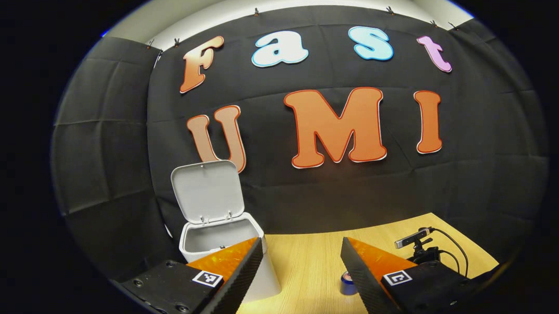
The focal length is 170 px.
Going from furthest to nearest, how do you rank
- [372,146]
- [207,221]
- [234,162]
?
[234,162]
[372,146]
[207,221]

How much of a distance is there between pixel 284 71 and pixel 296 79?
0.07 m

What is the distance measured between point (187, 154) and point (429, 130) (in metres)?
1.19

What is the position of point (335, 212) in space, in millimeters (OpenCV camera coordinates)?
(246, 284, 686)

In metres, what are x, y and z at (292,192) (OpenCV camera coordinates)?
(0.053, 0.172, 0.701)

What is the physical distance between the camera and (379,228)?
0.65 metres

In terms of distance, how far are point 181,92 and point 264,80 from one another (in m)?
0.51

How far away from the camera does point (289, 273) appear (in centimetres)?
51.2

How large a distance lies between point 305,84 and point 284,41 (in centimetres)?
29.1

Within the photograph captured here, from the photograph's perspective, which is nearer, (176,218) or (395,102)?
(395,102)

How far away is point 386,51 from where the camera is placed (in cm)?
47.7

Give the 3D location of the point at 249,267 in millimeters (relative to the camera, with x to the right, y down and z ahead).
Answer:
(-26, 98, 103)

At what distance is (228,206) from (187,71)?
84.6 cm

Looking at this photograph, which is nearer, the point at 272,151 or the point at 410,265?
the point at 410,265

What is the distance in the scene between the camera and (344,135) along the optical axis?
595 mm

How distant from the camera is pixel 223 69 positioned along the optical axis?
683mm

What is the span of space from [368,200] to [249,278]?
0.69 meters

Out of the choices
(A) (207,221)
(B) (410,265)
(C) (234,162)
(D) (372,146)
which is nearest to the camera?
(B) (410,265)

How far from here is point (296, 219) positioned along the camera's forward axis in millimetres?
736

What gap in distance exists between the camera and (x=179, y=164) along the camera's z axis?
0.79 meters

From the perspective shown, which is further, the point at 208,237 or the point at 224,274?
the point at 208,237

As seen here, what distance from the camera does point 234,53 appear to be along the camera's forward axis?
26.09 inches

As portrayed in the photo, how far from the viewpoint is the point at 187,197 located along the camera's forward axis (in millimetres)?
453
